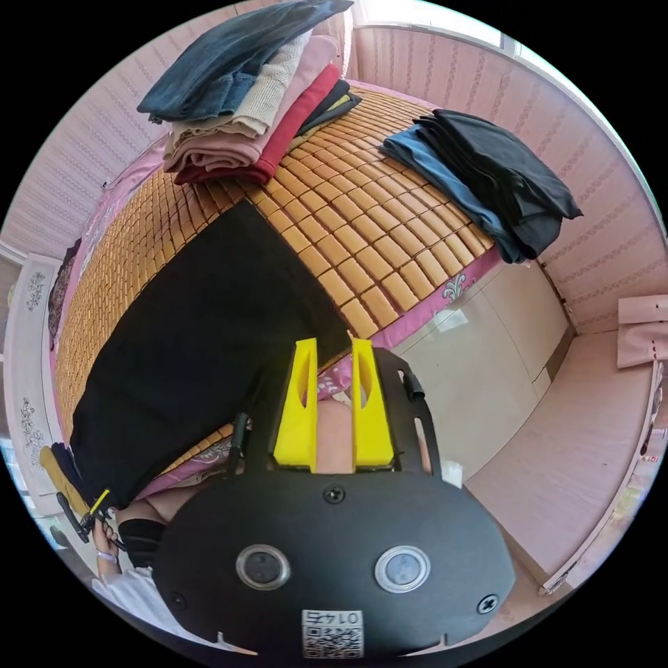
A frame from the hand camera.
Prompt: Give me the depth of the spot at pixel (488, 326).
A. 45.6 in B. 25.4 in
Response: B

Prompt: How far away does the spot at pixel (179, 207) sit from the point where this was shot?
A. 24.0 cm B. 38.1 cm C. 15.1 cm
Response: A

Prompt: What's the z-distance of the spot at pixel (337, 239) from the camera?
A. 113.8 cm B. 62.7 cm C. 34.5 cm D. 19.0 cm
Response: D

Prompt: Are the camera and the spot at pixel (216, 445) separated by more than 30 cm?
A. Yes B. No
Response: B

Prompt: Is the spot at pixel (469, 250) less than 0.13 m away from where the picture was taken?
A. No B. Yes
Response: A

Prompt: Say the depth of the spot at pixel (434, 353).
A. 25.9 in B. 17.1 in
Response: A

